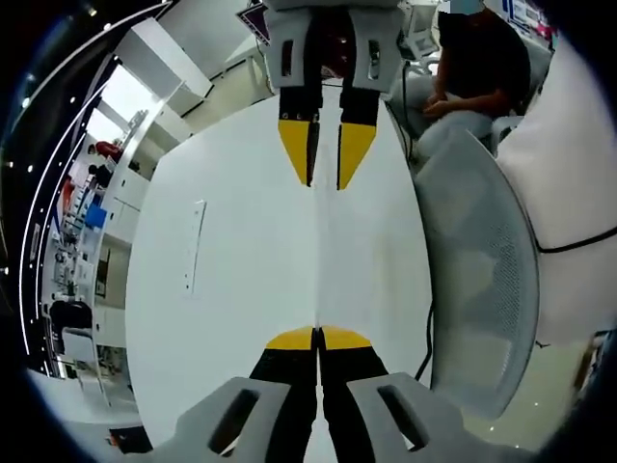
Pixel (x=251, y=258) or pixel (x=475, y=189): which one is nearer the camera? pixel (x=475, y=189)
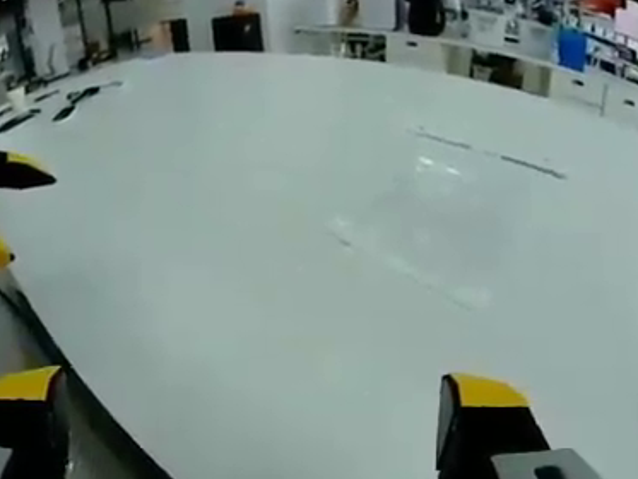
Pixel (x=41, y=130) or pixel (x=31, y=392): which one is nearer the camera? pixel (x=31, y=392)
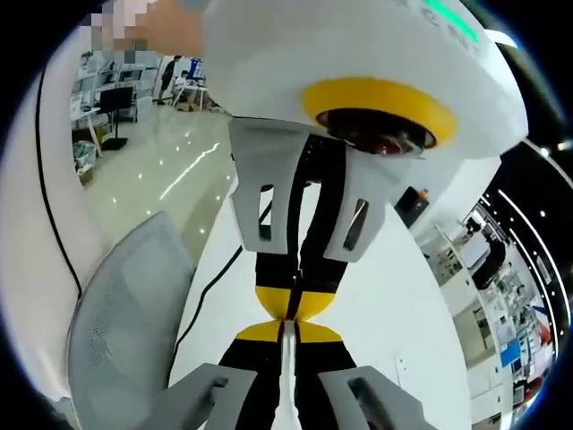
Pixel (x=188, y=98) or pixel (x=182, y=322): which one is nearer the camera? pixel (x=182, y=322)
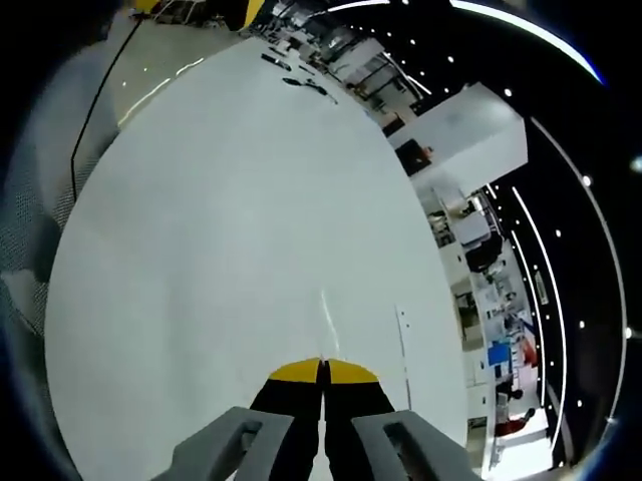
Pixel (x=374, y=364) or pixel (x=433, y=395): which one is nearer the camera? pixel (x=374, y=364)
